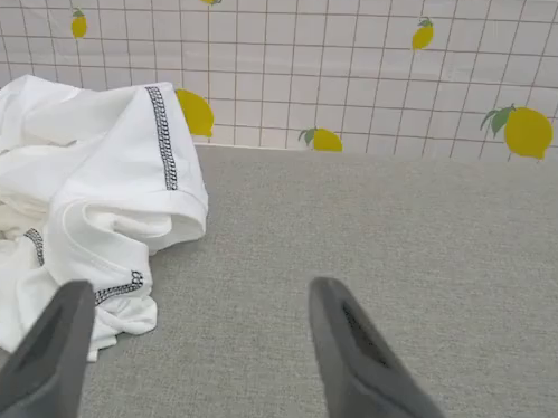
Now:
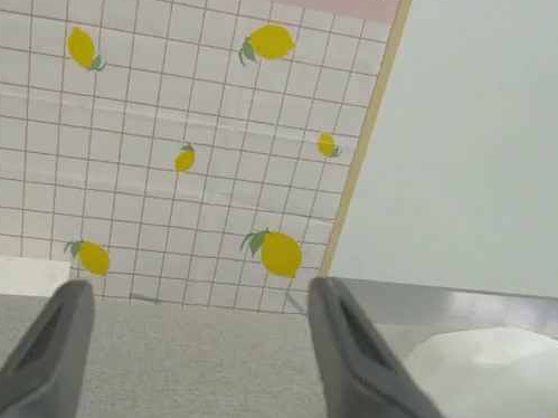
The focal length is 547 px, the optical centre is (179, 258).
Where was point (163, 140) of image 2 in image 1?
[400, 17]
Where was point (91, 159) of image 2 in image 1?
[326, 44]
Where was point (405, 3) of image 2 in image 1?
out of view
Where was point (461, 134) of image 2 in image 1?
out of view
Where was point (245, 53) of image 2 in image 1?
out of view
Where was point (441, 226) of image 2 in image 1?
out of view
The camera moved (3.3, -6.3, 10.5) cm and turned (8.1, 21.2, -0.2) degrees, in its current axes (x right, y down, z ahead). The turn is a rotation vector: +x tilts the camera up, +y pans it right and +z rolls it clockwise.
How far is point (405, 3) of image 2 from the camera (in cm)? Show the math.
Same point in image 1: out of view, so can't triangulate
Depth ≈ 82.6 cm
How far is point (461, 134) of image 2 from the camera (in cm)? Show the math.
Same point in image 1: out of view, so can't triangulate
Depth ≈ 106.9 cm
